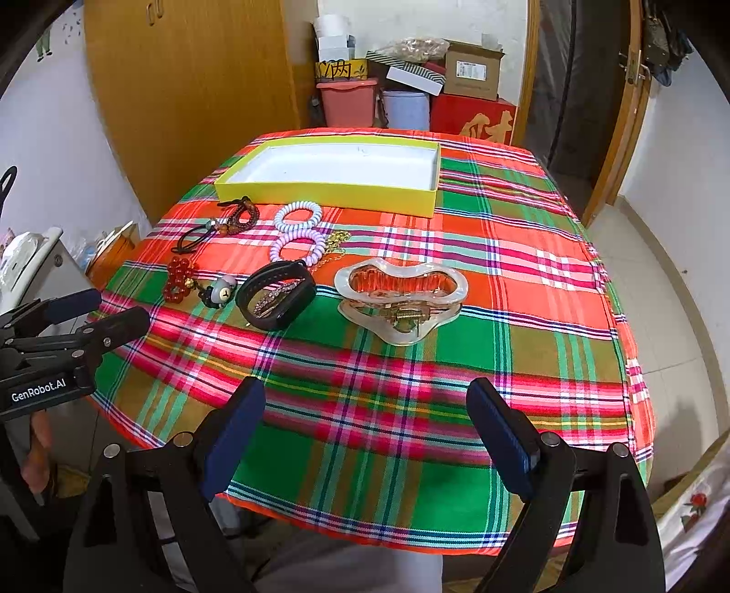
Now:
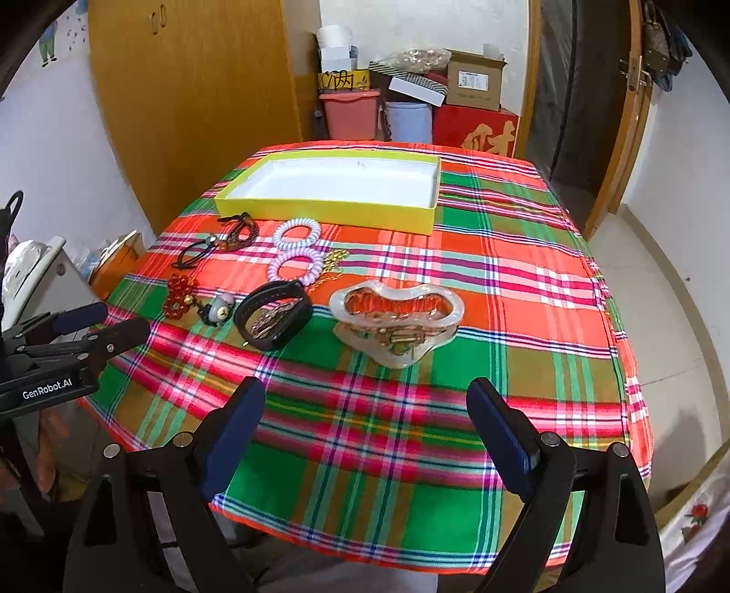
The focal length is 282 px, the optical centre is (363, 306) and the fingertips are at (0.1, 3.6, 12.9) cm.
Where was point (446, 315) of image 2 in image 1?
[449, 293]
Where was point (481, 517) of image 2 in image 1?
[490, 495]
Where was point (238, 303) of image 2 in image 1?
[240, 284]
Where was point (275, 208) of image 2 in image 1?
[276, 192]
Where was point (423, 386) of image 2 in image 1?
[429, 363]
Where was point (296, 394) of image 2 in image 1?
[301, 373]
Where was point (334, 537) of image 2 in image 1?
[342, 519]
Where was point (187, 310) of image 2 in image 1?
[188, 294]
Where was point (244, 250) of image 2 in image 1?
[245, 233]
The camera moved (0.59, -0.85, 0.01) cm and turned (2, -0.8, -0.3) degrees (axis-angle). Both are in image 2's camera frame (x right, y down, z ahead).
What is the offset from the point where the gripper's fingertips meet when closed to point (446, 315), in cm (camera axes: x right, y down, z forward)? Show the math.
Match in image 1: (449, 293)
Lens distortion: too large to triangulate
Estimated depth: about 18.3 cm
Right of the camera = (x - centre x) * depth / focal length = (446 - 363) * 18.3 / 282 = 5.4 cm
Down from the camera = (y - centre y) * depth / focal length = (315 - 306) * 18.3 / 282 = 0.6 cm
Offset = (right, down, depth) - fingertips = (5.4, 0.6, 18.3) - (0.1, 3.6, 12.9) = (5.3, -3.0, 5.4) cm
Between the fingers? no
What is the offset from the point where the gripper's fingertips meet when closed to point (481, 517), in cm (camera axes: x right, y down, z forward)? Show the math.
Match in image 1: (490, 495)
Lens distortion: too large to triangulate
Estimated depth: about 11.6 cm
Right of the camera: about 6.7 cm
Down from the camera: about 12.0 cm
Offset = (right, down, depth) - fingertips = (6.7, 12.0, 11.6) - (0.1, 3.6, 12.9) = (6.6, 8.4, -1.3) cm
Between the fingers? no
